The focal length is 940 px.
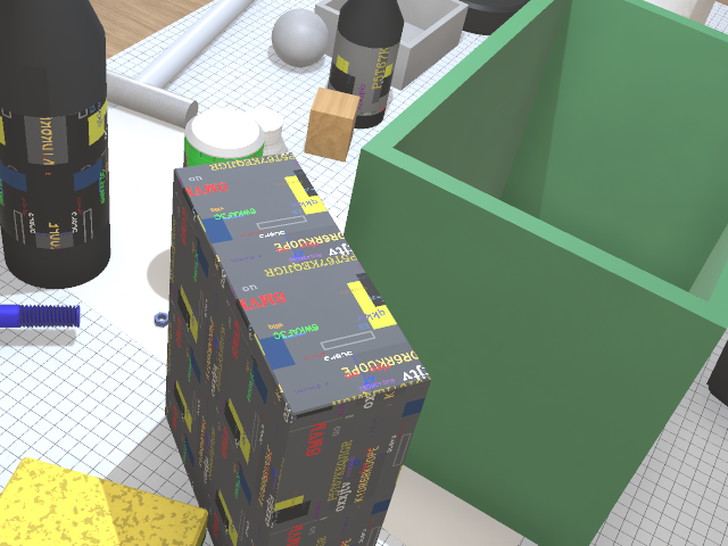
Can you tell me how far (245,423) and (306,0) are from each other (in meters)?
0.714

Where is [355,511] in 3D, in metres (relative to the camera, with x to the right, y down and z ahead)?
(-0.004, 0.117, 0.459)

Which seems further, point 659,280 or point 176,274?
point 176,274

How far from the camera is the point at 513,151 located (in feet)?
2.547

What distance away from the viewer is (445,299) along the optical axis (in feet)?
1.697

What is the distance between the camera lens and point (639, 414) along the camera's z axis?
0.490m

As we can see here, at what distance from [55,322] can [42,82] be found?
164 millimetres

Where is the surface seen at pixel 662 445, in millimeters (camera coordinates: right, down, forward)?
(212, 123, 668)

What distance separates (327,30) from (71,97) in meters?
0.403

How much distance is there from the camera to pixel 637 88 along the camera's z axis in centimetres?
70.2

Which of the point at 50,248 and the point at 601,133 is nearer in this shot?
the point at 50,248

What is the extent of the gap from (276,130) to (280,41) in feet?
0.793

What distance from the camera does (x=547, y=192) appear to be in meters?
0.794

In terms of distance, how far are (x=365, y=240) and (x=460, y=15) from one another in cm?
54.3

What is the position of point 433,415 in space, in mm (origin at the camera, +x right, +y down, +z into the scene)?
(43, 87, 575)

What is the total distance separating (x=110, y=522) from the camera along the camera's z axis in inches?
20.65

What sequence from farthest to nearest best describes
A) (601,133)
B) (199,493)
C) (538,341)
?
1. (601,133)
2. (199,493)
3. (538,341)

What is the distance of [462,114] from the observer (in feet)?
1.915

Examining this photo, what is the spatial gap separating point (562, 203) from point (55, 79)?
1.393 ft

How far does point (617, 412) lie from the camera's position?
0.497 meters

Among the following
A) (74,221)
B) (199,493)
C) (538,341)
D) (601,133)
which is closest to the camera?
(538,341)

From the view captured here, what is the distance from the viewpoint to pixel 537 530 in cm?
58.4
